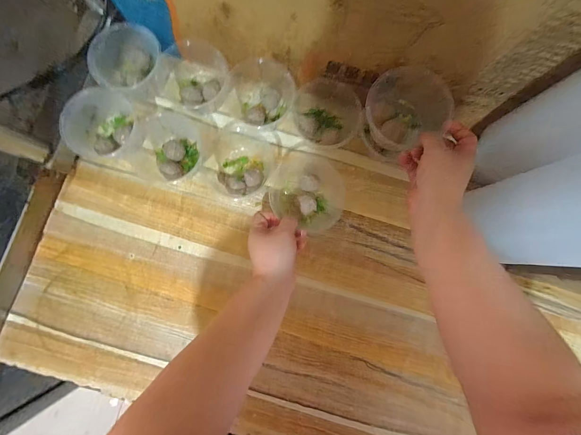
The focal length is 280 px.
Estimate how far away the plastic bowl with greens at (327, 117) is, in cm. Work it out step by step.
Edge pixels: (292, 112), (362, 112)
Real size ≈ 11.7 cm
Apparent size = 362 - 292 = 70 px
Depth = focal length * real size / apparent size = 280 * 11.7 / 70 = 46.8 cm
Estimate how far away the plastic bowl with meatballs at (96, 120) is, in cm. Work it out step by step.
Edge pixels: (58, 127), (144, 127)
Real size ≈ 13.7 cm
Apparent size = 144 - 58 = 86 px
Depth = focal length * real size / apparent size = 280 * 13.7 / 86 = 44.6 cm
